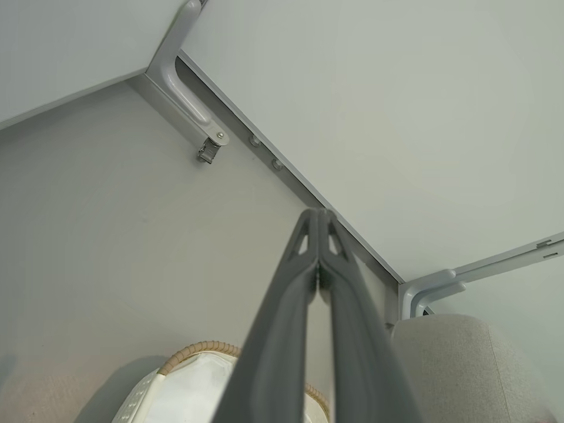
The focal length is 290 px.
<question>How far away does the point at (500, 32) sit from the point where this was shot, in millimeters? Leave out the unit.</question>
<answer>452</answer>
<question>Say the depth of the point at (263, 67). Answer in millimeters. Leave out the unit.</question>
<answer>635</answer>
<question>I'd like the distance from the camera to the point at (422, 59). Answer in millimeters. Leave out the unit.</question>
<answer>523</answer>
